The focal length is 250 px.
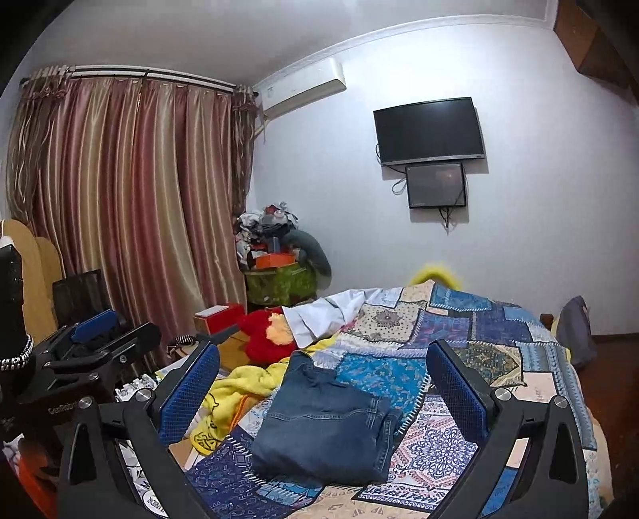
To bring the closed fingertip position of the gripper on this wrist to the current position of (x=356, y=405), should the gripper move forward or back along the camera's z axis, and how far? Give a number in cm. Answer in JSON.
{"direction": "forward", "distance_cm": 27.2}

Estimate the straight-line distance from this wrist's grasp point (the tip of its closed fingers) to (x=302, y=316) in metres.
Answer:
0.818

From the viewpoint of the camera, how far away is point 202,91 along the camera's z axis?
1694 millimetres

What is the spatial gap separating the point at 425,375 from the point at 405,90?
1825 mm

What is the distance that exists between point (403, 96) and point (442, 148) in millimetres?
524

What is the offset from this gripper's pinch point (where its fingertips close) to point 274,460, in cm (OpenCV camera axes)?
(-8.1, 28.1, 18.1)

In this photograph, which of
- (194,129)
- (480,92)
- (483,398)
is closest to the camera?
(483,398)

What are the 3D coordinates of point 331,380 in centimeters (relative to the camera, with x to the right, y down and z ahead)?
(1.9, 24.5, 50.1)

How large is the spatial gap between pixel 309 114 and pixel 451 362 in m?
2.274

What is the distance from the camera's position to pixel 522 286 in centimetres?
125.4

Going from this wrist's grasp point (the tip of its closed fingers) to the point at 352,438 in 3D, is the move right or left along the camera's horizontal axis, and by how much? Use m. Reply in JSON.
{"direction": "right", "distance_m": 0.045}

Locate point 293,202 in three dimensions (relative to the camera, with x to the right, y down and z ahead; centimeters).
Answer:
(-26.0, -60.4, 215.8)

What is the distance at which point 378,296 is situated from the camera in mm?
1041

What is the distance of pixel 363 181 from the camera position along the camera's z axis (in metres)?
1.762

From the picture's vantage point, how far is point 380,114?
1493 mm

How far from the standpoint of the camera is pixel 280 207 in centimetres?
206.0

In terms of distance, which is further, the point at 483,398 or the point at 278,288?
the point at 278,288

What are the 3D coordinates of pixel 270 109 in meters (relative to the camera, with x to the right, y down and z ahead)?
(-0.498, -1.525, 1.936)

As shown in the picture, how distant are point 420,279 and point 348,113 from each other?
1418 millimetres

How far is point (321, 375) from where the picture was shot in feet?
1.663

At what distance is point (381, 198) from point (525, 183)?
1.073 m

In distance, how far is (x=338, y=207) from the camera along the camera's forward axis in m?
1.929

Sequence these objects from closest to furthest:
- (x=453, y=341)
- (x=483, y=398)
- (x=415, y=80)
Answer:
(x=483, y=398), (x=453, y=341), (x=415, y=80)

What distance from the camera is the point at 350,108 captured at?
1.654m

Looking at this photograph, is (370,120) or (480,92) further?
(370,120)

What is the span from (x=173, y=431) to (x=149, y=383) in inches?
37.81

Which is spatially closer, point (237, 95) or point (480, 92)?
point (480, 92)
